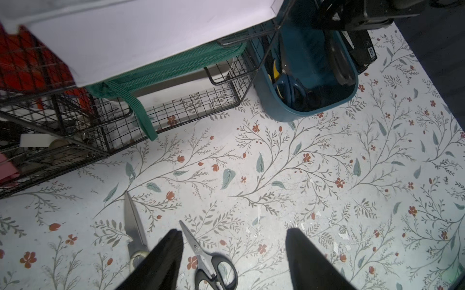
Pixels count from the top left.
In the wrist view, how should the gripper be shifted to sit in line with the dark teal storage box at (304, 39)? 150 mm right; 118 mm up
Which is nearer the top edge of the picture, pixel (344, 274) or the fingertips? the fingertips
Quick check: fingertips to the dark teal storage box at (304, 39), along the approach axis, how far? approx. 333 mm
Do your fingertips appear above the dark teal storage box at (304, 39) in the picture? no
